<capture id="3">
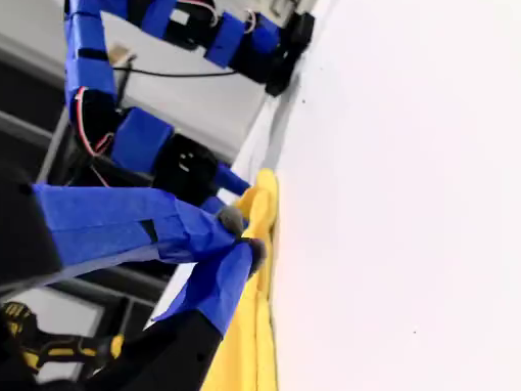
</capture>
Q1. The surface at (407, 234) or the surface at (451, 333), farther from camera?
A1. The surface at (407, 234).

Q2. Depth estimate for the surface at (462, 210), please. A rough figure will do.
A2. About 7 in.

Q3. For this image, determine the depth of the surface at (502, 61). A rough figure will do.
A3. About 8 in.

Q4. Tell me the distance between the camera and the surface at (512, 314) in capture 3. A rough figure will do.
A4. About 5 in.

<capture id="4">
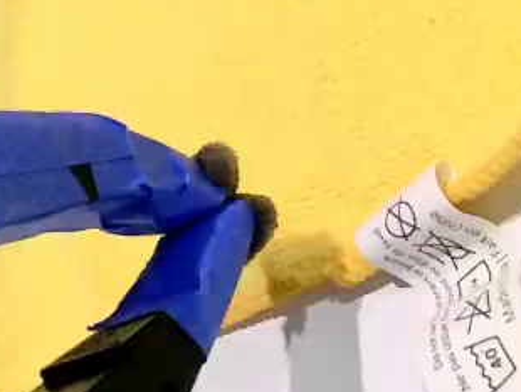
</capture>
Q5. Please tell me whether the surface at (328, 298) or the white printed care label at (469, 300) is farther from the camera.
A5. The surface at (328, 298).

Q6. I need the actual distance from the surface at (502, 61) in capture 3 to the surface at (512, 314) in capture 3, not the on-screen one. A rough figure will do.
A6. About 4 in.

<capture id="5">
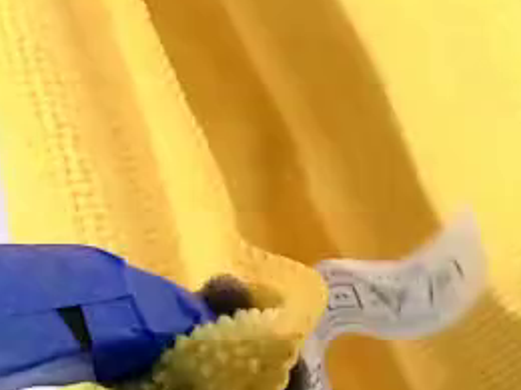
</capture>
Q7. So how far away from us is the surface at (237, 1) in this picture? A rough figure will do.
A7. About 10 in.

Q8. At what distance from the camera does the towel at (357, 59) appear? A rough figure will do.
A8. About 8 in.

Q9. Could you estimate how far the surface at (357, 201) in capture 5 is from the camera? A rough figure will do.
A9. About 8 in.

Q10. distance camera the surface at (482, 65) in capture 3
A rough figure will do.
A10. About 8 in.

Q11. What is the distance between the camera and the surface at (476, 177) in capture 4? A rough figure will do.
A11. About 5 in.

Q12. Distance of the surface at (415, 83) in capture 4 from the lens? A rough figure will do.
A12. About 6 in.

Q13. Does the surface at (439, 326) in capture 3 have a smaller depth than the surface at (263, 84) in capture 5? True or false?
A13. True.

